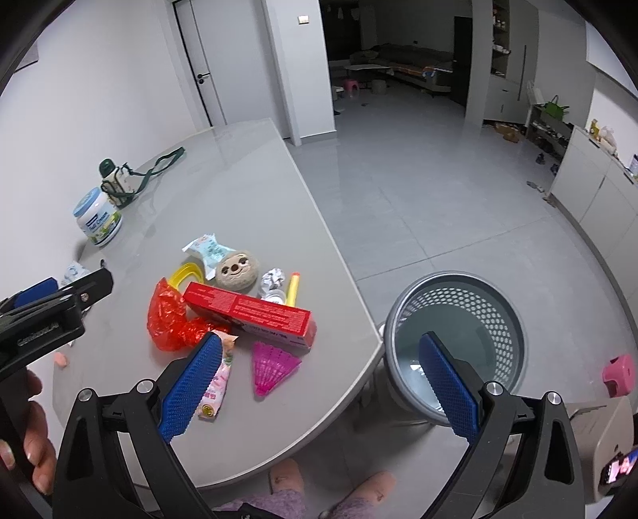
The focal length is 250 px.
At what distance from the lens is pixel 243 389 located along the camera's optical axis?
0.992 feet

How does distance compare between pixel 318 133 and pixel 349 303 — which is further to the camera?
pixel 318 133

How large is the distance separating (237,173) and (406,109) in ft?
10.598

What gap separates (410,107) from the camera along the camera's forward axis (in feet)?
9.067

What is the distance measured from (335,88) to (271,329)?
13.038ft

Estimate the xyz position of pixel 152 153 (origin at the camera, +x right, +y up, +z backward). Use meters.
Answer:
(-1.207, 0.860, -1.313)

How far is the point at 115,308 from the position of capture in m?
0.410

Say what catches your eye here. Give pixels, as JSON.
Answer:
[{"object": "mesh bin", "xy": [455, 343]}]

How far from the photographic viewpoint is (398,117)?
8.293 feet

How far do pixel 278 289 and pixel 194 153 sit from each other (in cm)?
78.4

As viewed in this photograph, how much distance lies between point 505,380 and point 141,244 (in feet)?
2.798

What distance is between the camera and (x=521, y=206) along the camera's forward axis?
1.438 meters

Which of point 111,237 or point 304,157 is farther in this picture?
point 304,157

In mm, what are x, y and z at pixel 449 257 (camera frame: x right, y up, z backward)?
(734, 87, -1258)

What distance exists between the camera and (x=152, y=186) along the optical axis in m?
0.704

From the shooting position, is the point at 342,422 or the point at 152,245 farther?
the point at 342,422

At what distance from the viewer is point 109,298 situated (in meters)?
0.430

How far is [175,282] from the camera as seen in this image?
1.361 ft
